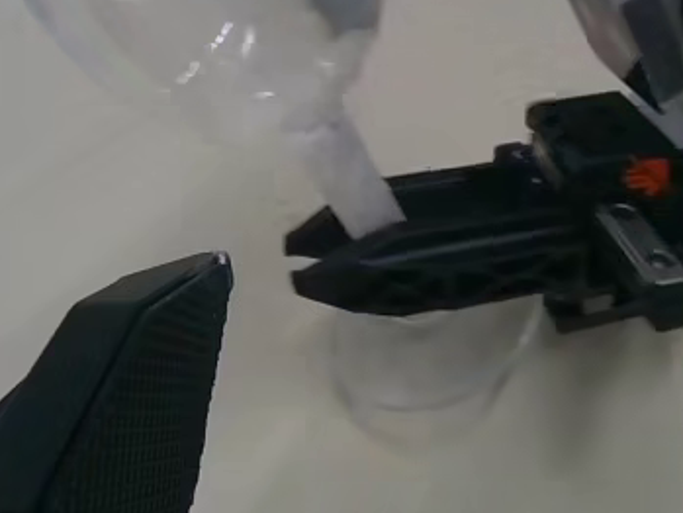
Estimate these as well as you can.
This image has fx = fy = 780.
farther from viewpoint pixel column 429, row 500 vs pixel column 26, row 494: pixel column 429, row 500
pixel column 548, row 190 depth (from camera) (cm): 20.5
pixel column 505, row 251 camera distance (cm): 19.2
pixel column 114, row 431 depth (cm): 7.1
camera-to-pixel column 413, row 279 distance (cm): 19.4
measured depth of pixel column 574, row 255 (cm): 19.6
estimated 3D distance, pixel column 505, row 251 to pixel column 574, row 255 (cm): 1.9
